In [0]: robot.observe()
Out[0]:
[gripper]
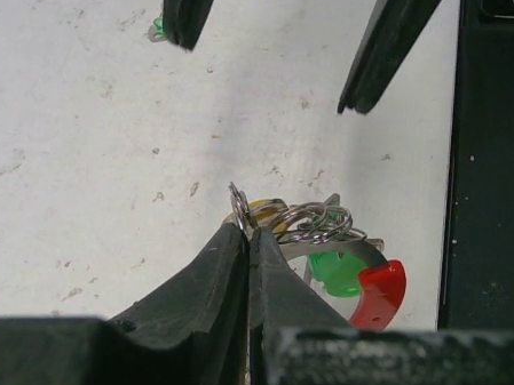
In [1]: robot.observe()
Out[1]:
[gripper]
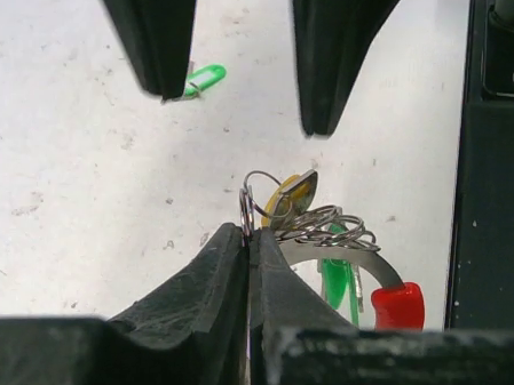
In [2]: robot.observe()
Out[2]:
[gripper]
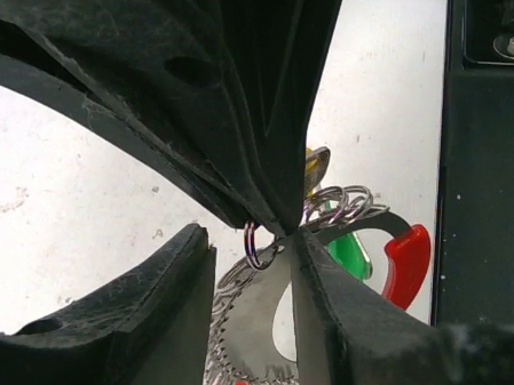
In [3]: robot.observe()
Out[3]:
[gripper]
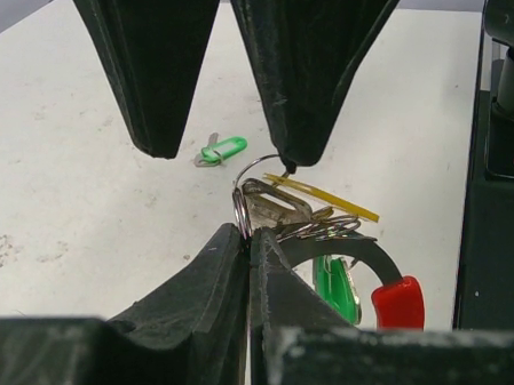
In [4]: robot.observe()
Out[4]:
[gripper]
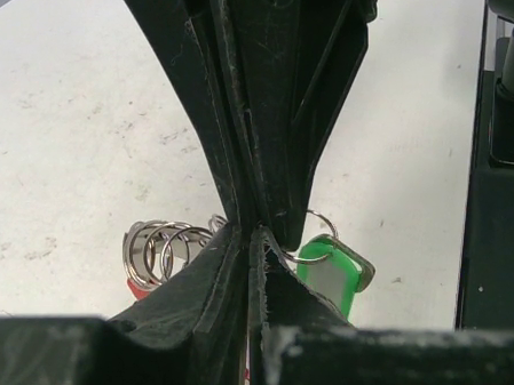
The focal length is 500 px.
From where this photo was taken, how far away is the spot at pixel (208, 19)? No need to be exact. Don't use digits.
Twelve centimetres.
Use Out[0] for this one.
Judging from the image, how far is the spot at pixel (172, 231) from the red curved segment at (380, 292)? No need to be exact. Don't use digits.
Sixteen centimetres.
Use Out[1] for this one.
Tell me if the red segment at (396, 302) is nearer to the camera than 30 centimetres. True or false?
True.
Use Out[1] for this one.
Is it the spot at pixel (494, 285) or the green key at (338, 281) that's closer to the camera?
The green key at (338, 281).
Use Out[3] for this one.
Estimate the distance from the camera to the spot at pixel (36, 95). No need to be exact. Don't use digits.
Sixty-one centimetres.
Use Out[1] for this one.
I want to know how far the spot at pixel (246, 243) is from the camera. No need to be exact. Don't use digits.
Fourteen centimetres.
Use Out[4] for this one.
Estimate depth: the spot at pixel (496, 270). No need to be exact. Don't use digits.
Thirty-two centimetres.
